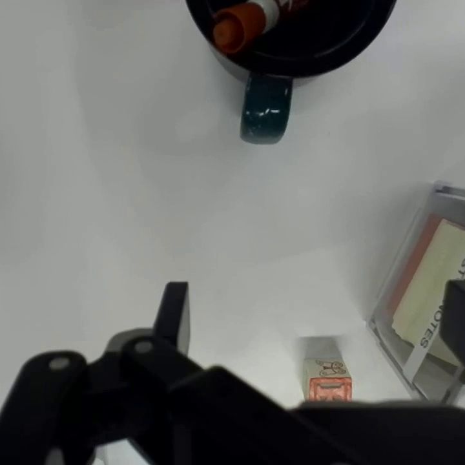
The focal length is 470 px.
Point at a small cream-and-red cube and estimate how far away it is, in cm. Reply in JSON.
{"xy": [327, 384], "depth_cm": 33.0}
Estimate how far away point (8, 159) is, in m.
0.333
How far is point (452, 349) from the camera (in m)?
0.154
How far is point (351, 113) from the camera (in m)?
0.323
